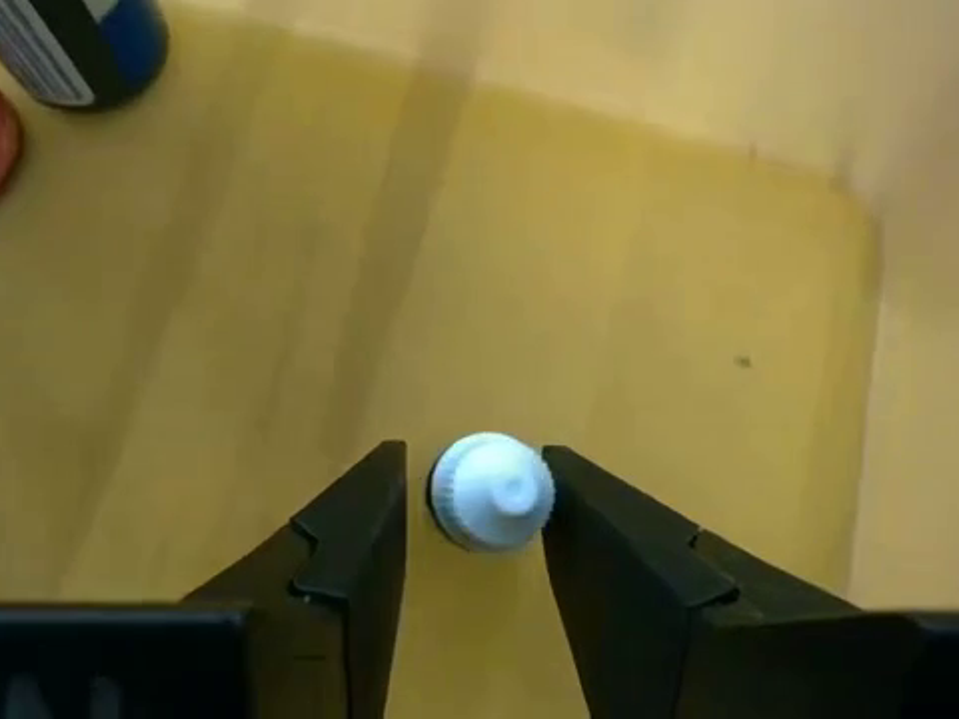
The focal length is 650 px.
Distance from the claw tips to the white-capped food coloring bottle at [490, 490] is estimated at two centimetres.
